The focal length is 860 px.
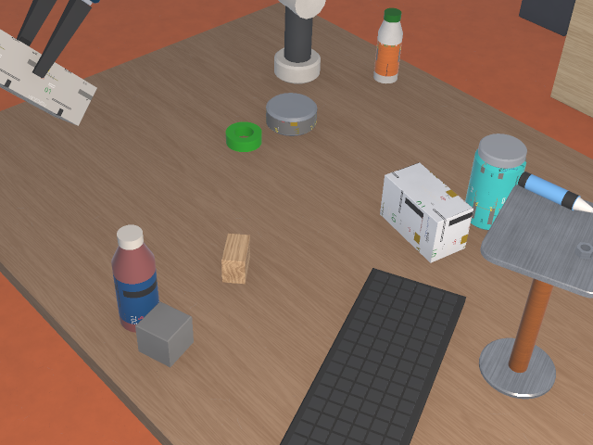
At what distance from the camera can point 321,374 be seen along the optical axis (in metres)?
1.019

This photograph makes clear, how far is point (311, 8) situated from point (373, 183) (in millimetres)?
340

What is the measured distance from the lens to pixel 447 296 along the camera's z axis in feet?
3.675

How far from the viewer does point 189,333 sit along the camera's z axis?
104.8 centimetres

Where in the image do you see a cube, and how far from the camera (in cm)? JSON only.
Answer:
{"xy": [164, 334], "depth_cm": 101.3}

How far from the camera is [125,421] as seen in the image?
193.0 cm

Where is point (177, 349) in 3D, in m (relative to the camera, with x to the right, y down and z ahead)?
(-0.144, 0.154, 1.035)

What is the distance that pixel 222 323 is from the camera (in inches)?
43.09

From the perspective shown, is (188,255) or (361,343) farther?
(188,255)

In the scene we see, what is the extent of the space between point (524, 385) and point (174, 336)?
0.421 metres

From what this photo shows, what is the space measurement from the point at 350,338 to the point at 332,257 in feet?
0.547

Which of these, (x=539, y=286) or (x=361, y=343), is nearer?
(x=539, y=286)

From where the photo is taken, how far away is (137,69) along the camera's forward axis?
1557 millimetres

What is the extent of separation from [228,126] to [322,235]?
309 millimetres

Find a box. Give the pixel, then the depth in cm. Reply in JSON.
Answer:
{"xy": [425, 211], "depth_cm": 116.0}

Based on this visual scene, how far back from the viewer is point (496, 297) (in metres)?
1.146

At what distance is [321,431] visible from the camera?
95.3 centimetres

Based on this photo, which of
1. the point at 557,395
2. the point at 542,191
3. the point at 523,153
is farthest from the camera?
the point at 523,153

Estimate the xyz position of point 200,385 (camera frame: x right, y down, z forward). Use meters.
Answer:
(-0.114, 0.193, 1.018)

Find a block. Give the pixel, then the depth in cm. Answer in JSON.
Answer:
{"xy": [235, 259], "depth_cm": 112.6}
